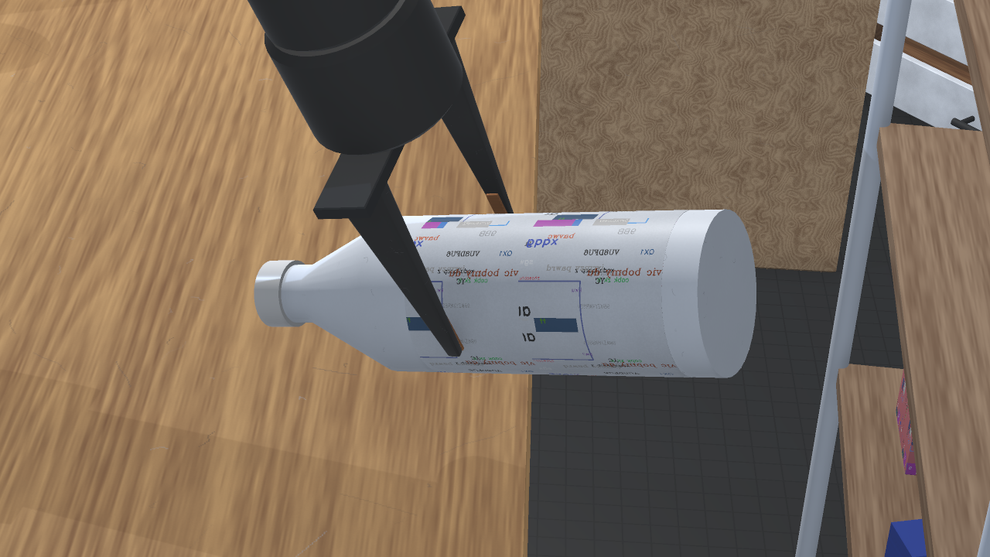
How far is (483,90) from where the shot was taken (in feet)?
4.133

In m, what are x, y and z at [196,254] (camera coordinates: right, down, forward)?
(-0.161, -0.013, 1.078)

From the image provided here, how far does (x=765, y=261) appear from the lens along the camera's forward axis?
8.281 ft

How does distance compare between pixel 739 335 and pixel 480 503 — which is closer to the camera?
pixel 739 335

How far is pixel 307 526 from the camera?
88.9 cm

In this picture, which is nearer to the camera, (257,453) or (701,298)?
(701,298)

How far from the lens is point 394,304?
32.90 inches

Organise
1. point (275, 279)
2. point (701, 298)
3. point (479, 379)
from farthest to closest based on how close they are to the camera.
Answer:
point (479, 379)
point (275, 279)
point (701, 298)

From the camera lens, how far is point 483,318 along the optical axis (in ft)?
2.683

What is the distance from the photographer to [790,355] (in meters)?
2.370

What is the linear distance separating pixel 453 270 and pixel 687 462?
4.571ft

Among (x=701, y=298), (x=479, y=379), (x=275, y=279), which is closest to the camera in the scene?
(x=701, y=298)

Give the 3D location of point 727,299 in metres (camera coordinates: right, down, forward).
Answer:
(0.093, 0.008, 0.803)

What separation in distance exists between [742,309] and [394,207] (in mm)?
155

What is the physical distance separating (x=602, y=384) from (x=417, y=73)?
1580 millimetres

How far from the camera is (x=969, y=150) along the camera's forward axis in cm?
170.2

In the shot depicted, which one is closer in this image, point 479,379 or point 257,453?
point 257,453

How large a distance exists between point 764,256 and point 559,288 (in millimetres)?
1749

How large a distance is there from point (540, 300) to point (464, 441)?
16.2 centimetres

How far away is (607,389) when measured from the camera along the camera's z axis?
2.293 m

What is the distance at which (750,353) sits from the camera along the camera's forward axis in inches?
93.31

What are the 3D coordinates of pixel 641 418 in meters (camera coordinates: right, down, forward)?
(0.165, 0.157, 2.248)

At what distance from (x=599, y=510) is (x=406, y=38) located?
4.656ft
